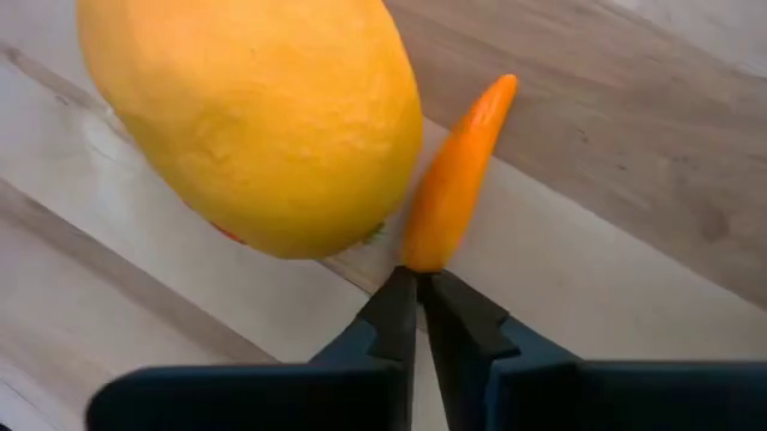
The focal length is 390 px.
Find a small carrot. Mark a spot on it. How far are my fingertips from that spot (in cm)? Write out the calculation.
Where the fingertips would meet: pixel (427, 282), depth ≈ 10.9 cm
Small carrot: pixel (453, 177), depth ≈ 9.5 cm
Forward = object depth - fingertip depth = 9.5 - 10.9 = -1.4 cm
Right of the fingertips ≈ 0.5 cm
Down from the fingertips ≈ -2.8 cm
Total distance = √(forward² + right² + down²) = √((-1.4)² + 0.5² + (-2.8)²) = 3.2 cm
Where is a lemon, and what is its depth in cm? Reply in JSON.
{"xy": [251, 114], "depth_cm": 6.1}
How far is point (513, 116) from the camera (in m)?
0.10
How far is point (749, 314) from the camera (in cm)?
9.7
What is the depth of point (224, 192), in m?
0.07
